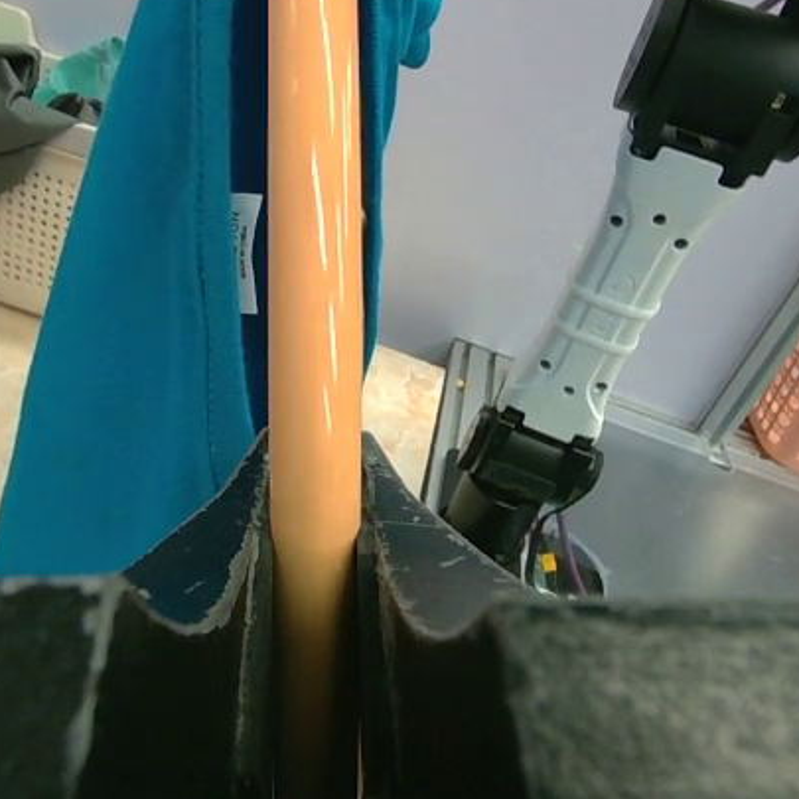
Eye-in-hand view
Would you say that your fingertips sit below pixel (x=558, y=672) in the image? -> no
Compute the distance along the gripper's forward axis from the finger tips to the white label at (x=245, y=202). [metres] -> 0.037 metres
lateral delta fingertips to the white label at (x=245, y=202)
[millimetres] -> left by 15 millimetres
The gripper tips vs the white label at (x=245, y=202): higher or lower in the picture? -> lower
